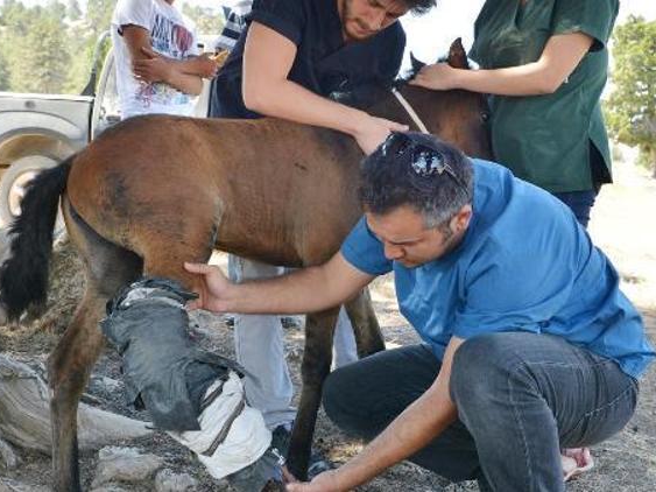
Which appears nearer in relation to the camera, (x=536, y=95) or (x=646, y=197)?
(x=536, y=95)

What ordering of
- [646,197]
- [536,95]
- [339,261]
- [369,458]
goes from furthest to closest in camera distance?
[646,197] > [536,95] > [339,261] > [369,458]

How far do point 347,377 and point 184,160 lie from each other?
2.92 feet

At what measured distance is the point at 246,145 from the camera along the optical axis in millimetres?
3468

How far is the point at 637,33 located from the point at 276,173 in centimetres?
2736

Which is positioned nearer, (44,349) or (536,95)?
(536,95)

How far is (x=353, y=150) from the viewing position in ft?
11.8

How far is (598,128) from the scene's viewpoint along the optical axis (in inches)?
145

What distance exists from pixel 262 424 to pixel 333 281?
56 cm

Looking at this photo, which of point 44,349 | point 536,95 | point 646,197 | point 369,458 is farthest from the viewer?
point 646,197

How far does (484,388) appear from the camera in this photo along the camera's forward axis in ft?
7.97

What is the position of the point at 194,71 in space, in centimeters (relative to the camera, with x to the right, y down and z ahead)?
(-64, -83, 466)

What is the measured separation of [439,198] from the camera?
2365 millimetres

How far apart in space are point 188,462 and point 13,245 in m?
1.03

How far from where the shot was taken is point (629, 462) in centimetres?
406

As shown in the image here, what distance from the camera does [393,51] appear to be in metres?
3.90

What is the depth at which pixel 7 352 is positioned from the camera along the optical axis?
4.90 m

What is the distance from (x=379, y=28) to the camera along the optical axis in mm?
3576

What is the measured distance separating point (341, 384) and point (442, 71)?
4.28 feet

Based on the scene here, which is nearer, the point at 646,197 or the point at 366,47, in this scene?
the point at 366,47

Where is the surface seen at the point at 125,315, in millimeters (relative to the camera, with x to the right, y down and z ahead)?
(-532, 182, 2551)

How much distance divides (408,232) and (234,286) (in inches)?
30.6

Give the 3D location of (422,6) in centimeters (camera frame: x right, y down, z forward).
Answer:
(34, -86, 349)
